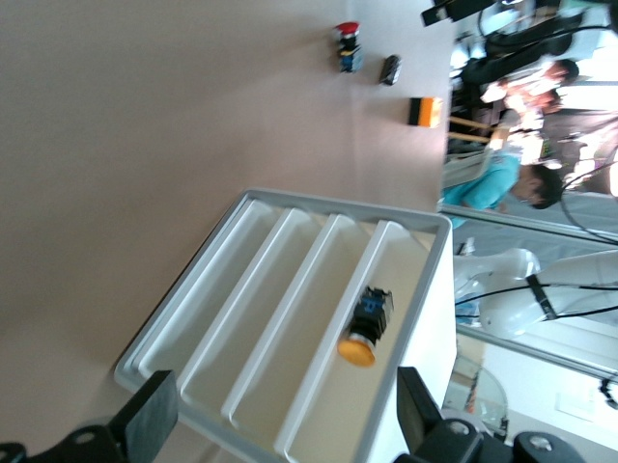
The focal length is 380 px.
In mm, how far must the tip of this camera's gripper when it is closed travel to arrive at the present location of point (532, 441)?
96

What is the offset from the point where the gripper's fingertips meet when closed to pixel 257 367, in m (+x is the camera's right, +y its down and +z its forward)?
(-0.043, 0.068, 0.202)

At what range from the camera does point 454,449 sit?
0.312 feet

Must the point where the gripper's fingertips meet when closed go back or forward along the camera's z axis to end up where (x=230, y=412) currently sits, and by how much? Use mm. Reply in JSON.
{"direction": "forward", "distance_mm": 173}

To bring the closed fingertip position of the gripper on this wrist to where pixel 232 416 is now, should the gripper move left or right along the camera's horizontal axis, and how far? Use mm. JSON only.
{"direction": "left", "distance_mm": 63}

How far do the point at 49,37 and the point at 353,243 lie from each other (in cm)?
34.9

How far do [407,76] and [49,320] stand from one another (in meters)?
0.946

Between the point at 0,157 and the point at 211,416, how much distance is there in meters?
0.279

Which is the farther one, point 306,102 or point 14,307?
point 306,102

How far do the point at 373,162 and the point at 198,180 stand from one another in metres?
0.539

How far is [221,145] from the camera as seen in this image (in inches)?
18.85

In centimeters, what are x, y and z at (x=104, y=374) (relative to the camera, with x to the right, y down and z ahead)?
(-22.4, 15.1, 40.1)

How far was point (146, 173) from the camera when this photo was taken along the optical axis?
396 mm

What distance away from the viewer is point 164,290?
0.448m

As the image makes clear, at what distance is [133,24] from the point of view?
35.3cm

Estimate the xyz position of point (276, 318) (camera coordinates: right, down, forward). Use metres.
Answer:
(-0.036, 0.085, 0.382)

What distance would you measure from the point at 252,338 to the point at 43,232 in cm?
22.1

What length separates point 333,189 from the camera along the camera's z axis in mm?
759

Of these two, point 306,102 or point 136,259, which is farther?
point 306,102

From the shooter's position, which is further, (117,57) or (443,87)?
(443,87)

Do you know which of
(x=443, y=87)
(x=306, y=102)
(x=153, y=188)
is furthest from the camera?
(x=443, y=87)

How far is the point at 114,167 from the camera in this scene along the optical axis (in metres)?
0.365

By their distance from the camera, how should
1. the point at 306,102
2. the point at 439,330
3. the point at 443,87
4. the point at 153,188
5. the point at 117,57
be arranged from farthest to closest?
the point at 443,87 > the point at 306,102 > the point at 439,330 > the point at 153,188 > the point at 117,57

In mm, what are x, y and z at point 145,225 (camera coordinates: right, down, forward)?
(-182, -12, 407)

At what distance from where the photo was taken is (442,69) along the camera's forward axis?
1243 millimetres

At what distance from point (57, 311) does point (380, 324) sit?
1.022ft

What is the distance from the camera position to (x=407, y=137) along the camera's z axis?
107.1cm
